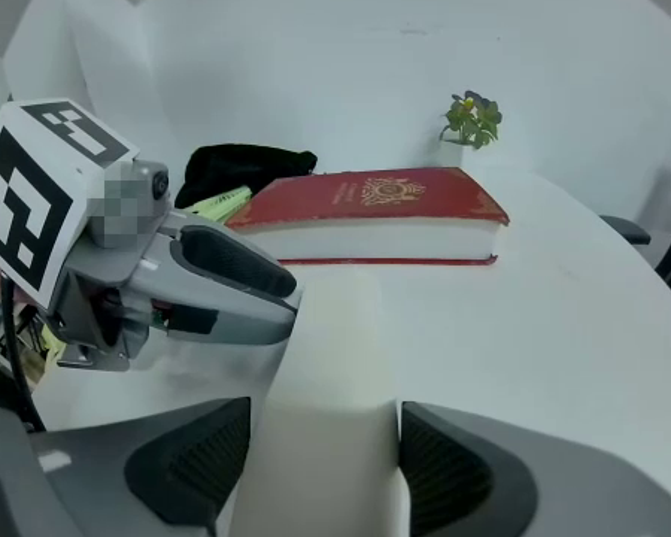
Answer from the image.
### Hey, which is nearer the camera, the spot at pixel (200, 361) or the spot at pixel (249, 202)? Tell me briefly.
The spot at pixel (200, 361), it seems.

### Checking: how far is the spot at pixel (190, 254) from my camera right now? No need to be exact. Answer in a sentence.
It's 15 cm away.

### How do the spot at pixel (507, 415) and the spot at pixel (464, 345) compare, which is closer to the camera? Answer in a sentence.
The spot at pixel (507, 415) is in front.

